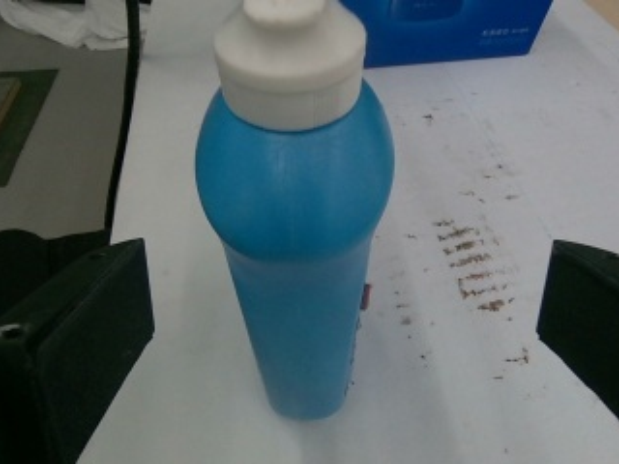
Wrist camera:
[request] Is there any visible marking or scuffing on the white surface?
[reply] Yes, the white surface bears dark, scattered marks.
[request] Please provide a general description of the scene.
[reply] A blue bottle with a white cap stands upright on a white surface marked with dark scuffs. Black gripper jaws appear at the left and right edges of the view, and part of a blue box is visible at the top.
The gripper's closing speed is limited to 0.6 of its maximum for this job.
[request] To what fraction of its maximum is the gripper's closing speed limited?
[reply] The gripper's closing speed is limited to 0.6 of its maximum.
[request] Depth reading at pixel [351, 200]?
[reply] Maybe 96 mm.
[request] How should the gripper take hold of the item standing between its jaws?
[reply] The gripper should close gently and evenly around the body of the item, keeping it upright to avoid tipping it over.
